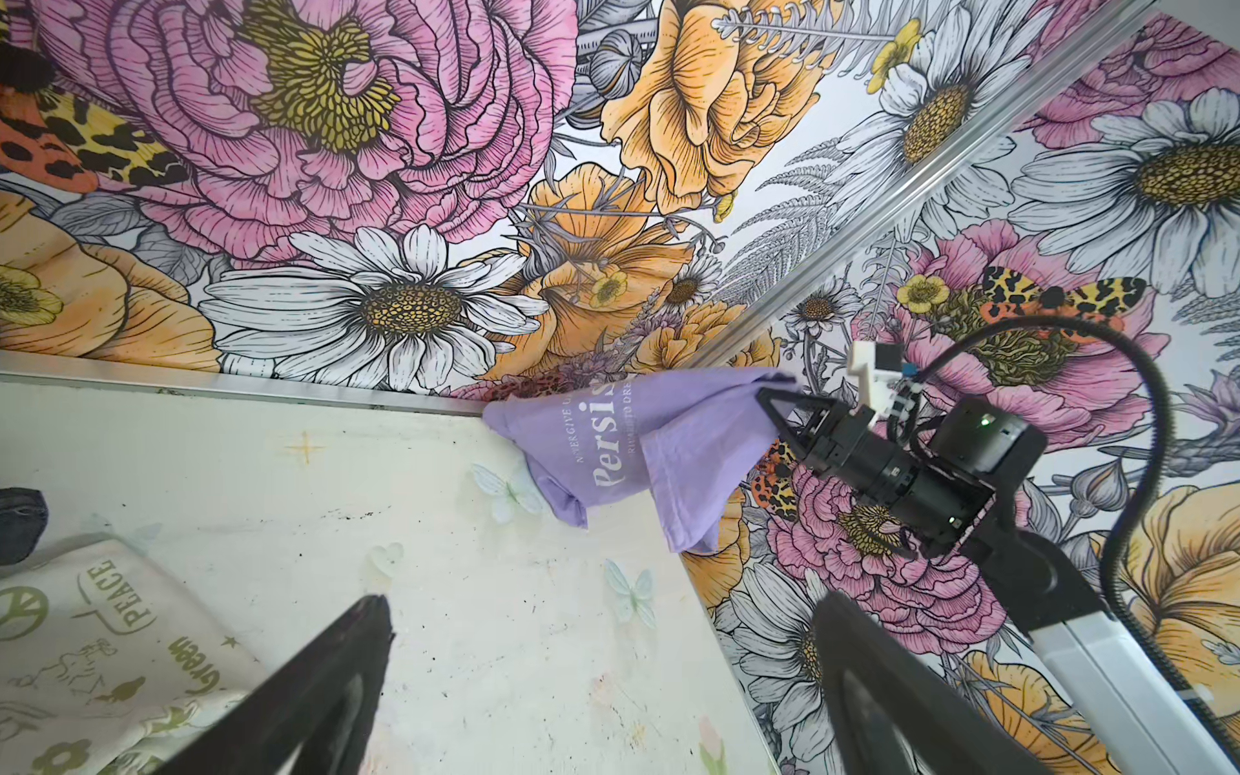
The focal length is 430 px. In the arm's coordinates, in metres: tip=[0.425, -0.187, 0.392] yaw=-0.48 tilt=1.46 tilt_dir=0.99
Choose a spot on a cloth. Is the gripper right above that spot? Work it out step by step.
Cloth: at (669, 434)
Where the gripper would land: below the picture
Error right in the picture ≈ 0.226 m
Error up in the picture ≈ 0.326 m
Picture right, in the arm's axes = (cos(yaw), sin(yaw)) = (cos(-0.48), sin(-0.48)) = (0.887, -0.462)
Picture up, in the arm's axes = (-sin(yaw), cos(yaw)) = (0.462, 0.887)
Move = error right × picture right + error up × picture up = 0.226 × (0.887, -0.462) + 0.326 × (0.462, 0.887) = (0.351, 0.185) m
Target = tip + move = (0.425, -0.187) + (0.351, 0.185) = (0.776, -0.002) m
Distance to move = √(0.351² + 0.185²) = 0.397 m
Lined up (within 0.02 m)? 0.397 ≥ 0.02, so no
